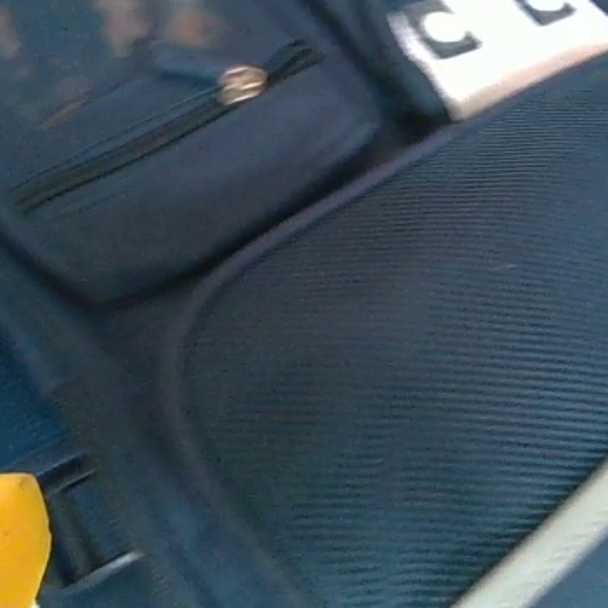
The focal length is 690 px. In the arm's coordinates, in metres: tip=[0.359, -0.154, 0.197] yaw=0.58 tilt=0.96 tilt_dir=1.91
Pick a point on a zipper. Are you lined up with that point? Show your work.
Zipper: at (237, 82)
Where the gripper would land if lowered vertically: (251, 541)
Error right in the picture ≈ -0.008 m
Error up in the picture ≈ 0.143 m
Picture right, in the arm's axes = (cos(yaw), sin(yaw)) = (cos(0.58), sin(0.58)) = (0.836, 0.548)
Picture up, in the arm's axes = (-sin(yaw), cos(yaw)) = (-0.548, 0.836)
Move = error right · picture right + error up · picture up = -0.008 · (0.836, 0.548) + 0.143 · (-0.548, 0.836) = (-0.085, 0.115) m
New position = tip + move = (0.359, -0.154) + (-0.085, 0.115) = (0.274, -0.039) m
Length of the move = √((-0.085)² + 0.115²) = 0.143 m
Lined up (within 0.02 m)? 0.143 ≥ 0.02, so no
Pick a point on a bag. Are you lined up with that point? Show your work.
Bag: at (259, 198)
Where the gripper would land if lowered vertically: (251, 541)
Error right in the picture ≈ 0.001 m
Error up in the picture ≈ 0.098 m
Picture right, in the arm's axes = (cos(yaw), sin(yaw)) = (cos(0.58), sin(0.58)) = (0.836, 0.548)
Picture up, in the arm's axes = (-sin(yaw), cos(yaw)) = (-0.548, 0.836)
Move = error right · picture right + error up · picture up = 0.001 · (0.836, 0.548) + 0.098 · (-0.548, 0.836) = (-0.053, 0.082) m
New position = tip + move = (0.359, -0.154) + (-0.053, 0.082) = (0.306, -0.072) m
Length of the move = √((-0.053)² + 0.082²) = 0.098 m
Lined up (within 0.02 m)? 0.098 ≥ 0.02, so no
